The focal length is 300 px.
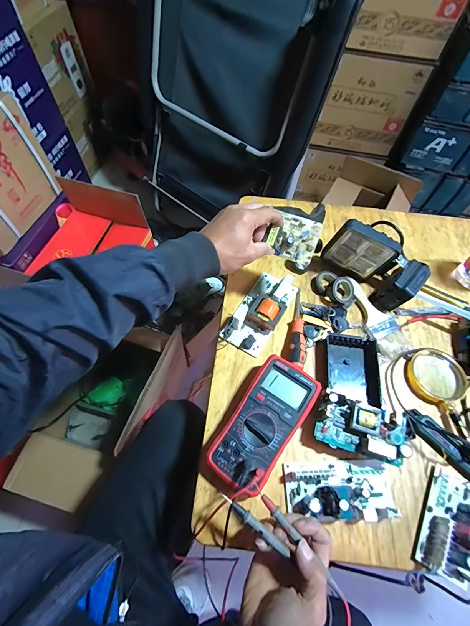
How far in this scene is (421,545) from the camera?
0.39 metres

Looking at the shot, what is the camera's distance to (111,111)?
48.81 inches

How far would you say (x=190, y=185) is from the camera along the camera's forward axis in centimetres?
110.4

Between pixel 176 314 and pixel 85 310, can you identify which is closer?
pixel 85 310

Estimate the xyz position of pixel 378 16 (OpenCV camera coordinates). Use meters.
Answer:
(0.416, -0.858, 0.861)

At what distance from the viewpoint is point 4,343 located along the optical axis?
25.7 cm

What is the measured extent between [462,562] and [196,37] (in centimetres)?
124.3

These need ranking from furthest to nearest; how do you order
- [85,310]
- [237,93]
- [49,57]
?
[49,57]
[237,93]
[85,310]

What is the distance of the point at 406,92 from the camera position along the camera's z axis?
3.253ft

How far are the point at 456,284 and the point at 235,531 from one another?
602 millimetres

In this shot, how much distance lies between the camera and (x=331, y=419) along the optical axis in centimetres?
43.1

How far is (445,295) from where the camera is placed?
1.906ft

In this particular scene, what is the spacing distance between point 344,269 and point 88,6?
148.4cm

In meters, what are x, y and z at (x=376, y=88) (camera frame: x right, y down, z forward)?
(0.473, -0.755, 0.998)

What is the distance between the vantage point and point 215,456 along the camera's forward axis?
0.40 m

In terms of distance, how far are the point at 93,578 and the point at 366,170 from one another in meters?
1.32

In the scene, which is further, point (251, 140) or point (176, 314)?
point (176, 314)

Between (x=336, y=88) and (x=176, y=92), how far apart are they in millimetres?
548

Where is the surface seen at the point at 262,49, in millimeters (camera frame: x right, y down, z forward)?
(70, -668, 754)

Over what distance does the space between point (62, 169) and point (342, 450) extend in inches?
55.92

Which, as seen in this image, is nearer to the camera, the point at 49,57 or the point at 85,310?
the point at 85,310

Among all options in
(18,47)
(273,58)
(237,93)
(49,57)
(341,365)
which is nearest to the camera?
(341,365)

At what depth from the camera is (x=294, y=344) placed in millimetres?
494
